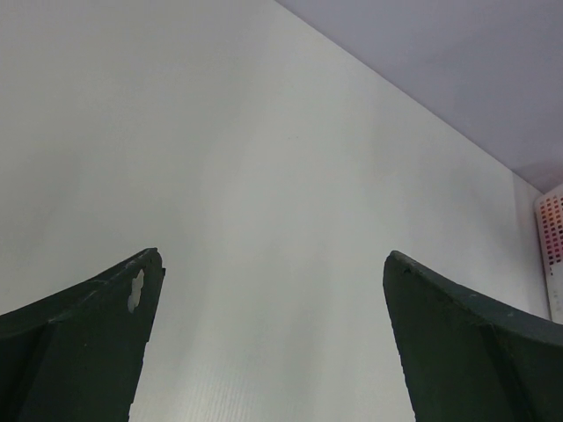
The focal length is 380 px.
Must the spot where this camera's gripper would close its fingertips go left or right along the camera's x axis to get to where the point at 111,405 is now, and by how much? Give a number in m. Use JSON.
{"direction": "left", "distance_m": 0.042}

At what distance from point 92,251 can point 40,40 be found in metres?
0.214

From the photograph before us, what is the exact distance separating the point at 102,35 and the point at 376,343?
46.3cm

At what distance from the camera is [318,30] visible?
23.07 inches

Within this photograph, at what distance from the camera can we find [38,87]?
34.2 centimetres

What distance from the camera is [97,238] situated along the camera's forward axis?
33.0 centimetres

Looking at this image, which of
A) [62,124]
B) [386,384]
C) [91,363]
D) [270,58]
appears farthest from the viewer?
[270,58]

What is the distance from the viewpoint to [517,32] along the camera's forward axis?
534 millimetres

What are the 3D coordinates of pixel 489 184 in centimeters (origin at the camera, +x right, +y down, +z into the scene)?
(38.7, -5.0, 71.6)

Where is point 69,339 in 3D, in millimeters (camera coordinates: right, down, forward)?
(-47, 28, 82)

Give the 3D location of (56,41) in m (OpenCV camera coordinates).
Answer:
(-0.222, -0.167, 0.364)

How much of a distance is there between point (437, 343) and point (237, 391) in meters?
0.299

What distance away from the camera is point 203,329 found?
1.166 ft

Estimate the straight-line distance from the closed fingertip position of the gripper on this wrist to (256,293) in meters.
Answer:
0.256

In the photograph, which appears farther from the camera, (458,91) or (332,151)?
(458,91)

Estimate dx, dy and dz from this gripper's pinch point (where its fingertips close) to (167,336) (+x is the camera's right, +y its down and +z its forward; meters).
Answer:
(-0.098, 0.093, 0.188)

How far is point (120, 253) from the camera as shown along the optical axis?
0.336 m

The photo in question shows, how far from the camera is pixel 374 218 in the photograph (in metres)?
0.523

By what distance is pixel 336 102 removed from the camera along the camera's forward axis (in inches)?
21.90

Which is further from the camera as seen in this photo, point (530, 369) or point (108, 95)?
point (108, 95)

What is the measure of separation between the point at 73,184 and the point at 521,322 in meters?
0.349

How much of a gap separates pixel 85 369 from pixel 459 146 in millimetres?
730

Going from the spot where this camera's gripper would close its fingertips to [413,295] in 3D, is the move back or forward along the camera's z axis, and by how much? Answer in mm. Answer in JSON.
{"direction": "back", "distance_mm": 31}

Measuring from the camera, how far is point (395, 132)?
609 millimetres

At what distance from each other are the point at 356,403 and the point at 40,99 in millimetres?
446

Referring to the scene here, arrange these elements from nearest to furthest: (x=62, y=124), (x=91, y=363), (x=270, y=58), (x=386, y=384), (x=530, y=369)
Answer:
(x=530, y=369), (x=91, y=363), (x=62, y=124), (x=386, y=384), (x=270, y=58)

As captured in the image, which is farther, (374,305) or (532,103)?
(532,103)
